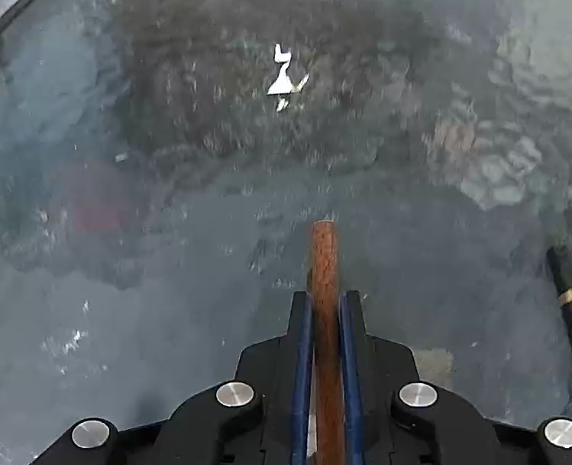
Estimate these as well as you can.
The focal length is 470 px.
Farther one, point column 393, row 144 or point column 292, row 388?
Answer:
point column 393, row 144
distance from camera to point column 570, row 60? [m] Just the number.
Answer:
0.229
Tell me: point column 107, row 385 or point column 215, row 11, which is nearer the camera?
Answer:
point column 107, row 385
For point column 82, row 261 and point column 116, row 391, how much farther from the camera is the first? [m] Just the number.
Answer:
0.023
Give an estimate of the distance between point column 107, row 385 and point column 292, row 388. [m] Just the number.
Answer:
0.075
